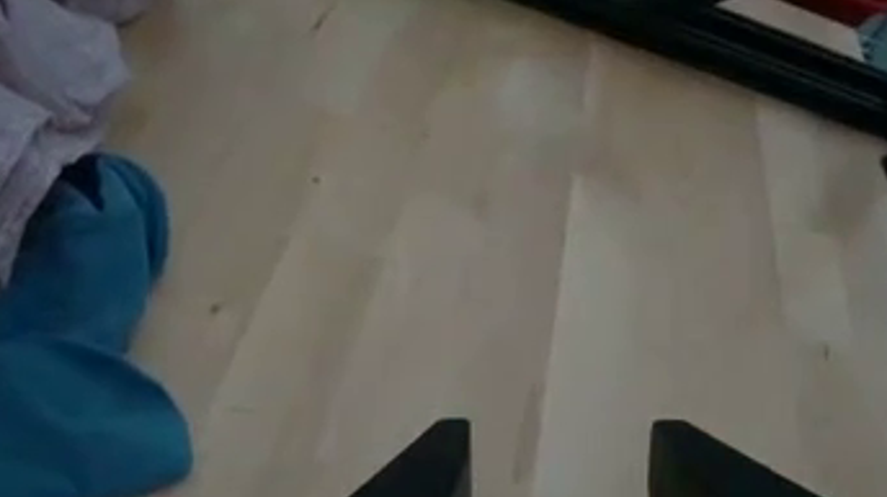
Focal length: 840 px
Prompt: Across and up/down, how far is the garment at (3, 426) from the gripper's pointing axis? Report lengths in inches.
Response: 6.4 inches left / 2.6 inches down.

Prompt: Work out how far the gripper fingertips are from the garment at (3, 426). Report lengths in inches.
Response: 8.8 inches.

